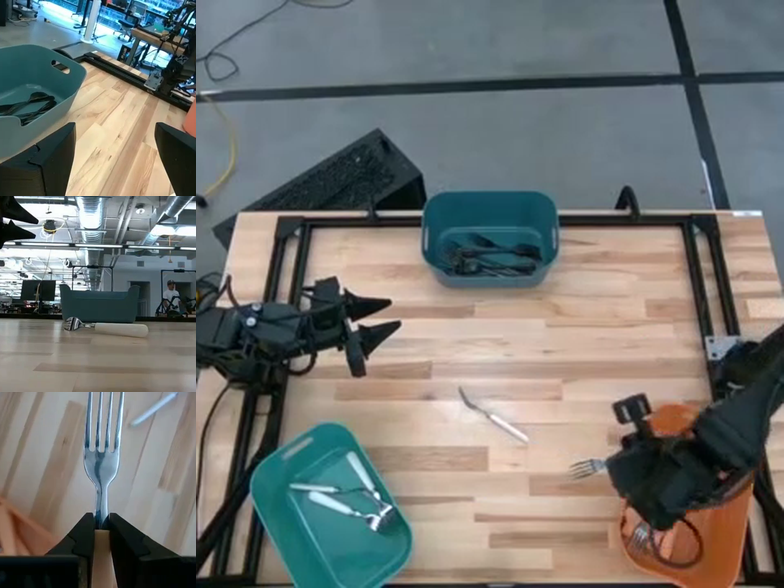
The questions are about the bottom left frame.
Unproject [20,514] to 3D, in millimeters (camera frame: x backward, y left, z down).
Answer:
(-228, 104, 33)

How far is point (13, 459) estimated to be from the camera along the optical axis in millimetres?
230

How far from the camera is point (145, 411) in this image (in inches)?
11.13

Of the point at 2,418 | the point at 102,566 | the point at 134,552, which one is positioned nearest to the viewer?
the point at 134,552

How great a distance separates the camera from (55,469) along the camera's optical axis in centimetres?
24.7

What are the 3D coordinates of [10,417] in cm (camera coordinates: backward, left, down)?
(-22.7, 11.7, -9.7)

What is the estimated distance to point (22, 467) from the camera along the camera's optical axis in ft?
0.767

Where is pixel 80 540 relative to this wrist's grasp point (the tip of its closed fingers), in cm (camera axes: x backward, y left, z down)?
(4.0, 0.9, 0.1)

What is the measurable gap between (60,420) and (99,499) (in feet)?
0.597

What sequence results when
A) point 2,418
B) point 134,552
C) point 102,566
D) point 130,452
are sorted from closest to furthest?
point 134,552, point 102,566, point 2,418, point 130,452

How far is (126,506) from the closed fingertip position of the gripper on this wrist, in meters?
0.176

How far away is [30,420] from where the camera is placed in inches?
9.22

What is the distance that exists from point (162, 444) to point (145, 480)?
0.217 ft

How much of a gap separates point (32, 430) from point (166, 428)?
0.210 metres

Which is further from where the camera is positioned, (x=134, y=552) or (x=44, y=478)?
(x=44, y=478)

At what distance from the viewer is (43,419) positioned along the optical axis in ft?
0.784

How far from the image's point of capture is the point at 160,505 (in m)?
0.298

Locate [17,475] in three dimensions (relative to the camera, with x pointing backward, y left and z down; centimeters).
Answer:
(-23.2, 10.9, -2.0)

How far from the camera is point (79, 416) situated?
0.253m

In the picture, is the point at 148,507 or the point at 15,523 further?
the point at 148,507

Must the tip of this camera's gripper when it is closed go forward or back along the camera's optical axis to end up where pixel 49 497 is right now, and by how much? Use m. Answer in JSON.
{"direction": "forward", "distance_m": 0.136}

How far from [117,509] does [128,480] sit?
0.156 ft

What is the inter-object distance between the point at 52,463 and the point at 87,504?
78 millimetres

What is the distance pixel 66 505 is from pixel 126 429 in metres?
0.148

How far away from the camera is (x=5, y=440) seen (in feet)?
0.742

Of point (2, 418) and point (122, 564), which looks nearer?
point (122, 564)

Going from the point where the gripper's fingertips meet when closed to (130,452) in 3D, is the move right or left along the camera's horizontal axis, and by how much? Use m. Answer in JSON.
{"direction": "right", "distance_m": 0.047}
